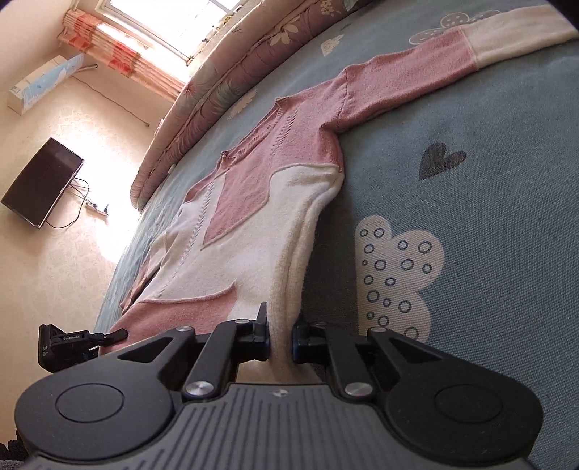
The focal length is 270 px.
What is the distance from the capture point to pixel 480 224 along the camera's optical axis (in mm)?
130

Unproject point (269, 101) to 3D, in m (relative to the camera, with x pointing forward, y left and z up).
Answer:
(0.581, 0.028, 0.355)

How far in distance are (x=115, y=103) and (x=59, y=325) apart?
220.1 centimetres

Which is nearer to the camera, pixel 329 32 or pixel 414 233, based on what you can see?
pixel 414 233

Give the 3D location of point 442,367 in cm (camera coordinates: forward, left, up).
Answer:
(5.8, -4.4, -3.2)

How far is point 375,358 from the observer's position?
0.077m

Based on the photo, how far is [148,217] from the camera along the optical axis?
1.079 m

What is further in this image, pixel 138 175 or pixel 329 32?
pixel 138 175

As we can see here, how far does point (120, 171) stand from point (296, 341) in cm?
251.8

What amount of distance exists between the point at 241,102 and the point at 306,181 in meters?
0.754

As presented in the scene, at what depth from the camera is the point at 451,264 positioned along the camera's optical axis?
0.138 m

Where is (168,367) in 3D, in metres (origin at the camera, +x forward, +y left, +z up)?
(0.065, 0.031, -0.033)

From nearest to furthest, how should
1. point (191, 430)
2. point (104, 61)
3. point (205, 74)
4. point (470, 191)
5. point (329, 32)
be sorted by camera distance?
point (191, 430) < point (470, 191) < point (329, 32) < point (205, 74) < point (104, 61)

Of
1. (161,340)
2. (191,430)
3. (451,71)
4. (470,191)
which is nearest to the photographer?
(191,430)

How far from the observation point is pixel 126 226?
6.428 feet

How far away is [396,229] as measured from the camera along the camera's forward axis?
0.181 meters

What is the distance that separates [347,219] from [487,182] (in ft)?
0.394

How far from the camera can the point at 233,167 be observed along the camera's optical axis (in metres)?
0.482

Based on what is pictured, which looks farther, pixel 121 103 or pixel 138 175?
pixel 121 103

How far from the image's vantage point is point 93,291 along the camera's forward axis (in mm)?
1606

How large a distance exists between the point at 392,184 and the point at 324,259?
84 millimetres

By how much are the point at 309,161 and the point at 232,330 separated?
221 millimetres

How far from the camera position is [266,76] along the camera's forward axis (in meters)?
0.796
